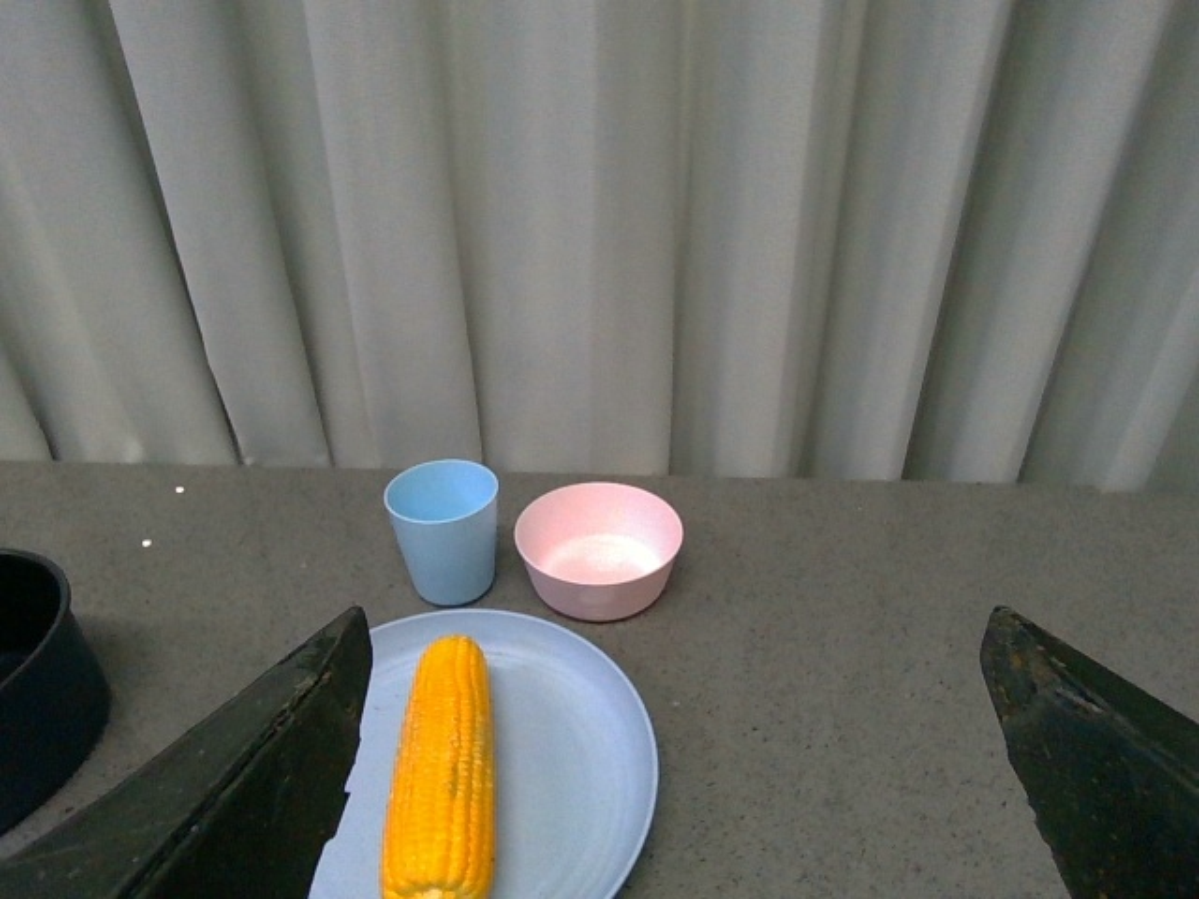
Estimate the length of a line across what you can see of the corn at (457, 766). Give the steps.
Actual size ≈ 4.9 cm
Edge pixels: (394, 766), (495, 766)
Size in the image = 495 − 394 = 101 px
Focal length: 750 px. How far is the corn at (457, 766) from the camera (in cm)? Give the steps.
Distance = focal length × actual size ÷ size in the image = 750 × 4.9 ÷ 101 = 36.4 cm
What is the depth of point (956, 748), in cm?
41.9
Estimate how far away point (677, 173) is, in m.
0.562
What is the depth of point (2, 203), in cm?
57.0
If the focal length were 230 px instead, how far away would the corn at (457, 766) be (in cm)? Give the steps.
Distance = focal length × actual size ÷ size in the image = 230 × 4.9 ÷ 101 = 11.2 cm
